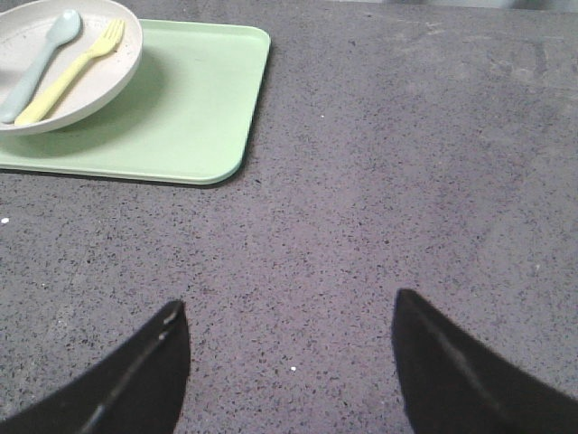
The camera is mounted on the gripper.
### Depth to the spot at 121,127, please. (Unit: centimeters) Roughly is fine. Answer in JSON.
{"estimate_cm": 45}

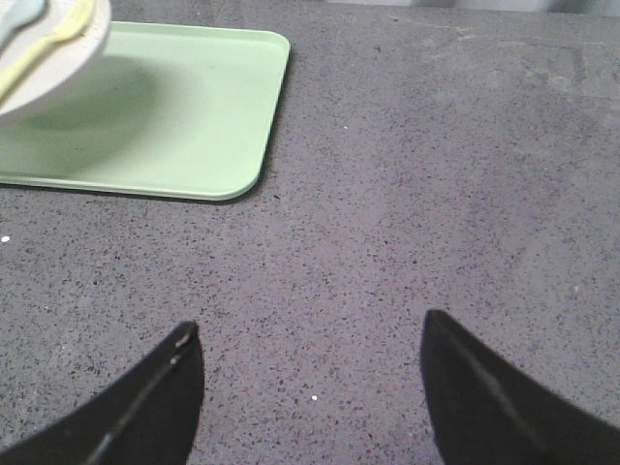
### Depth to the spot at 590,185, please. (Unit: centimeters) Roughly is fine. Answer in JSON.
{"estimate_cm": 41}

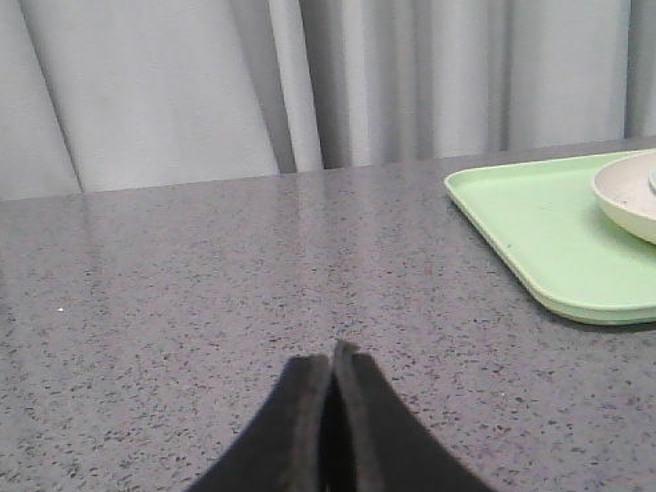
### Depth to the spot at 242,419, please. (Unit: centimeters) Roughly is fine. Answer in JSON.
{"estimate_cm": 27}

